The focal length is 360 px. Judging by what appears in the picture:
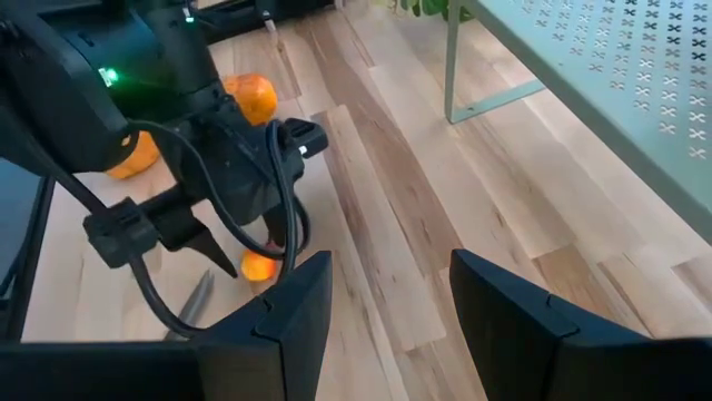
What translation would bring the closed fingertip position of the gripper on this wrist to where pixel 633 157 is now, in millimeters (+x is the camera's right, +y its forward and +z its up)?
(113, 54, 39)

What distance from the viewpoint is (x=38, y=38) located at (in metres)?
0.139

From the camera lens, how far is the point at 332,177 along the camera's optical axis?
14.64 inches

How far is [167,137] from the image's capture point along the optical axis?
0.222 meters

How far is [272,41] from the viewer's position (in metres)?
0.521

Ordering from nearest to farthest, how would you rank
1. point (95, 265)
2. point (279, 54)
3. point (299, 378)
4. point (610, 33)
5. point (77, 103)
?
point (299, 378) < point (77, 103) < point (610, 33) < point (95, 265) < point (279, 54)

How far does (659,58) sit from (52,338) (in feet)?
1.639

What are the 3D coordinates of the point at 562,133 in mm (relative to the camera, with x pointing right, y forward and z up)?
(198, 357, 68)

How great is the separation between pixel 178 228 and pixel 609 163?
0.371 meters

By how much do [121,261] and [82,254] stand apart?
0.201m

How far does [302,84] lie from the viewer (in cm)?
45.9

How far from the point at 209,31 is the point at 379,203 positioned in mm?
402

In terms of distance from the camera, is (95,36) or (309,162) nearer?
(95,36)

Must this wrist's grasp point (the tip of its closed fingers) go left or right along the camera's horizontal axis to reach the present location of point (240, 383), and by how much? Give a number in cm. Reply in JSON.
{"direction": "left", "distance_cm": 2.6}

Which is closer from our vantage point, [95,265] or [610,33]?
[610,33]

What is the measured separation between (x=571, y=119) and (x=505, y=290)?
356 millimetres

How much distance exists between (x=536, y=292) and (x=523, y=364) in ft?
0.051

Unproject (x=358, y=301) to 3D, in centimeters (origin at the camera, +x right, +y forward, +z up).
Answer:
(-0.4, 29.9, -8.3)

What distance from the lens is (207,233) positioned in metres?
0.265

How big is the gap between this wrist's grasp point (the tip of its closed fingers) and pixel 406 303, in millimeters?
195

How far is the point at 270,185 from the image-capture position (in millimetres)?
221

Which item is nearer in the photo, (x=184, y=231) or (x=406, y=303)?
(x=184, y=231)

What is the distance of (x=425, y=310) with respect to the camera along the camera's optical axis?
11.29 inches

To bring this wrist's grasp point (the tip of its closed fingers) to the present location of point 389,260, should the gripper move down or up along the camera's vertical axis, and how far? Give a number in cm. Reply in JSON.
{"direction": "down", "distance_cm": 3.2}

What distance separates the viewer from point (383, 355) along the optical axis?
0.273 meters

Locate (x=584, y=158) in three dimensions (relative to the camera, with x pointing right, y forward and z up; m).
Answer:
(0.209, 0.338, 0.040)

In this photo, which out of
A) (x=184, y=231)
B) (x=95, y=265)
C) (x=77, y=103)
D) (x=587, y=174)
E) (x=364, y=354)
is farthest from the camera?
(x=95, y=265)
